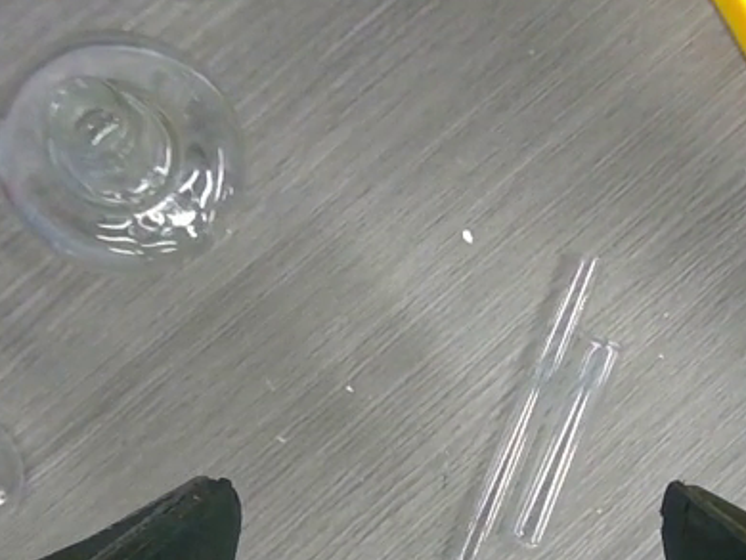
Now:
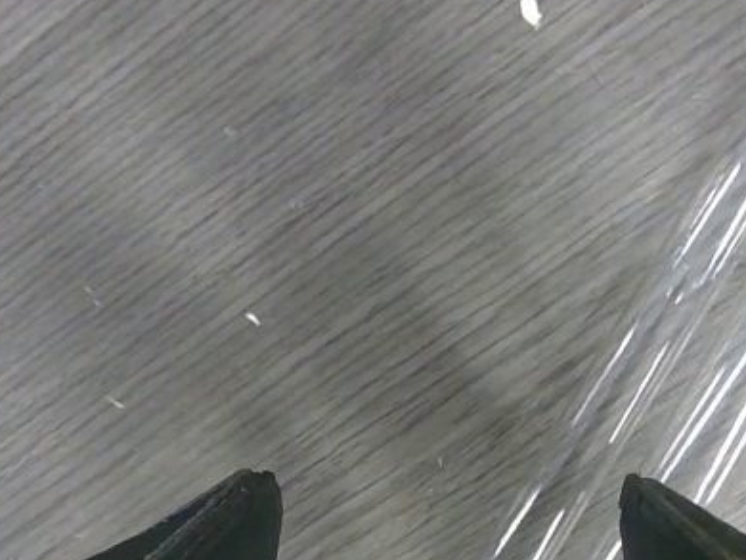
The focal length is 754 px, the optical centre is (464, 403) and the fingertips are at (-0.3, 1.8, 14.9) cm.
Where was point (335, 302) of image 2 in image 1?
[389, 376]
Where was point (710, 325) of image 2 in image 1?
[569, 370]
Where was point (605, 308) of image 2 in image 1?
[519, 366]
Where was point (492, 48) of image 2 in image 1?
[452, 253]
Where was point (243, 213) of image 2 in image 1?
[343, 337]
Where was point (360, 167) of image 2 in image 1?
[397, 310]
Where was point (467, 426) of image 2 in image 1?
[459, 432]
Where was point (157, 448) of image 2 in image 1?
[303, 461]
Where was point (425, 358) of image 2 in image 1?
[435, 399]
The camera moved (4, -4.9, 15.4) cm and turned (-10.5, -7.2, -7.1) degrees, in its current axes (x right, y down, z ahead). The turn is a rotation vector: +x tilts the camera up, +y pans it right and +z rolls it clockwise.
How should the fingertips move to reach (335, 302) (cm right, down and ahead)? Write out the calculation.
In image 1: (389, 376)
Lens distortion: small
Corrected for the turn = (389, 376) rotated by (10.5, 7.2, 7.1) degrees = (496, 232)
Disparity in x = 496 − 335 = 161 px
Pixels from centre = 496 − 464 = 32 px
Depth = (focal length × move right − pixels from centre × move ahead) / disparity = (754 × 4 − 32 × 15.4) / 161 = (3016 − 492.8) / 161 = 2523.2 / 161 = 15.7 cm
Right of the camera = (x − centre x) × depth / focal length = (335 − 464) × 15.7 / 754 = -2.7 cm
Down from the camera = (y − centre y) × depth / focal length = (302 − 403) × 15.7 / 754 = -2.1 cm
From the fingertips = (right, down, depth) − fingertips = (-2.7, -2.1, 15.7) − (-0.3, 1.8, 14.9) = (-2.4, -3.9, 0.8) cm
Between the fingers? no
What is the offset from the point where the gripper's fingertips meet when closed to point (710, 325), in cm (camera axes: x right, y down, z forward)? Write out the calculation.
In image 1: (569, 370)
Lens distortion: small
Corrected for the turn = (569, 370) rotated by (10.5, 7.2, 7.1) degrees = (684, 246)
Disparity in y = 246 − 325 = -79 px
Pixels from centre = 246 − 403 = -157 px
Depth = (focal length × move down − pixels from centre × move ahead) / disparity = (754 × (-4.9) − (-157) × 15.4) / (-79) = (-3694.6 − (-2417.8)) / (-79) = -1276.8 / (-79) = 16.2 cm
Right of the camera = (x − centre x) × depth / focal length = (710 − 464) × 16.2 / 754 = 5.3 cm
Down from the camera = (y − centre y) × depth / focal length = (325 − 403) × 16.2 / 754 = -1.7 cm
From the fingertips = (right, down, depth) − fingertips = (5.3, -1.7, 16.2) − (-0.3, 1.8, 14.9) = (5.6, -3.5, 1.3) cm
Between the fingers? no
